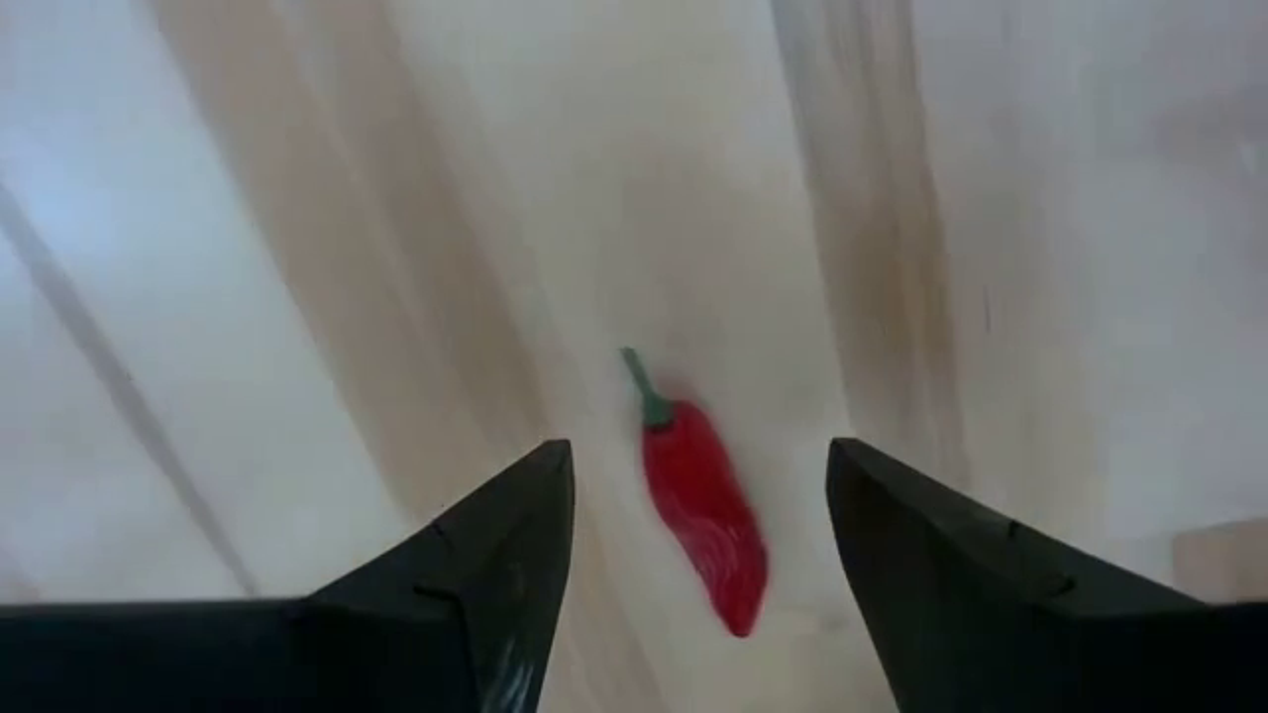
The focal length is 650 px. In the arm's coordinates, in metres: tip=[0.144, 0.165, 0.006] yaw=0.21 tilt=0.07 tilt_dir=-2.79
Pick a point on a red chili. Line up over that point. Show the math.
Red chili: at (698, 496)
Going straight down, the gripper lands at: (703, 453)
Error right in the picture ≈ -0.001 m
Error up in the picture ≈ -0.008 m
Picture right, in the arm's axes = (cos(yaw), sin(yaw)) = (cos(0.21), sin(0.21)) = (0.978, 0.208)
Picture up, in the arm's axes = (-sin(yaw), cos(yaw)) = (-0.208, 0.978)
Move = error right · picture right + error up · picture up = -0.001 · (0.978, 0.208) + (-0.008) · (-0.208, 0.978) = (0.001, -0.008) m
Target = tip + move = (0.144, 0.165) + (0.001, -0.008) = (0.145, 0.157) m
Distance to move = √(0.001² + (-0.008)²) = 0.008 m
Lined up before the move (within 0.02 m)? 0.008 < 0.02, so yes
